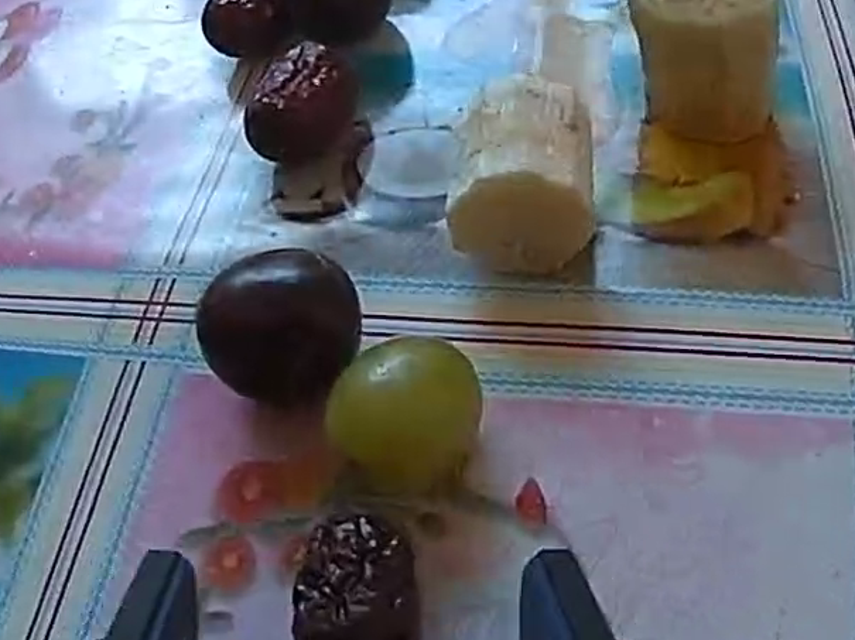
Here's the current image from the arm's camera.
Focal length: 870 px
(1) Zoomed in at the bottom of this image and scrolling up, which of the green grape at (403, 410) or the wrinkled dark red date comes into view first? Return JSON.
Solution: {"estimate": "the wrinkled dark red date"}
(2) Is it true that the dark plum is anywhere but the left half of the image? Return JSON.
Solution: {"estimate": "no"}
